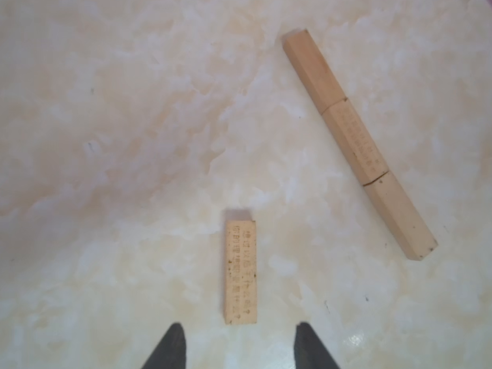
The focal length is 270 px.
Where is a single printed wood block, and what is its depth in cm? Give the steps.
Position in the image: (241, 272)
Edges: (224, 269), (256, 269)
Size in the image = 256 - 224 = 32 px
True size ~ 2.6 cm
Depth = focal length * true size / size in the image = 270 * 2.6 / 32 = 21.9 cm
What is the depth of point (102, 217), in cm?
21.9
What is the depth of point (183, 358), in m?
0.09
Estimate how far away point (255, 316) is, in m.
0.21
